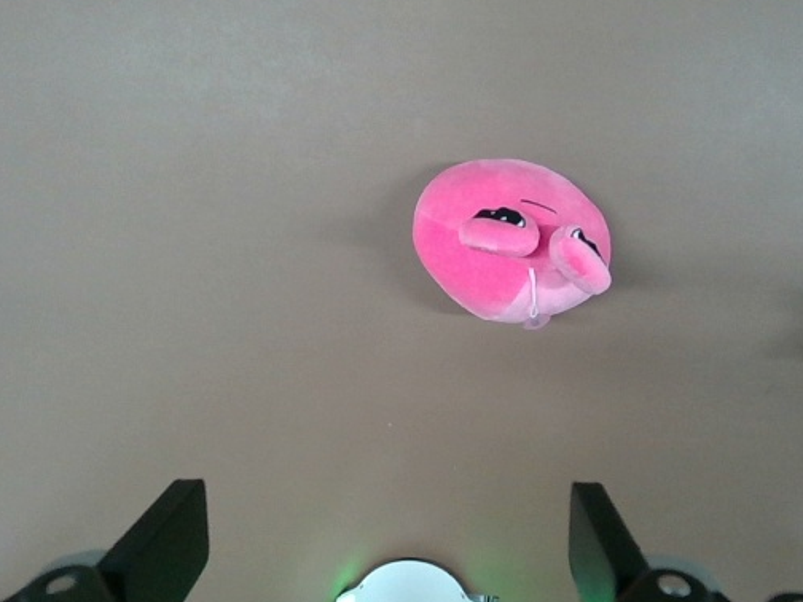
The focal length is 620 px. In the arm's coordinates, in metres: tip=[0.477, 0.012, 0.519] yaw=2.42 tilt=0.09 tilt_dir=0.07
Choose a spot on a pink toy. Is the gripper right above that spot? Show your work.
Pink toy: pixel (509, 242)
Spot straight below the gripper: (444, 288)
Offset right in the image ≈ 0.053 m
Offset up in the image ≈ 0.049 m
Image right, in the arm's axes = (cos(yaw), sin(yaw)) = (cos(2.42), sin(2.42)) = (-0.751, 0.661)
Image up, in the arm's axes = (-sin(yaw), cos(yaw)) = (-0.661, -0.751)
Move = offset right × image right + offset up × image up = 0.053 × (-0.751, 0.661) + 0.049 × (-0.661, -0.751) = (-0.072, -0.002) m
Goal = tip + move = (0.477, 0.012) + (-0.072, -0.002) = (0.405, 0.010) m
Length of the move = √((-0.072)² + (-0.002)²) = 0.072 m
Lined up (within 0.02 m)? 0.072 ≥ 0.02, so no
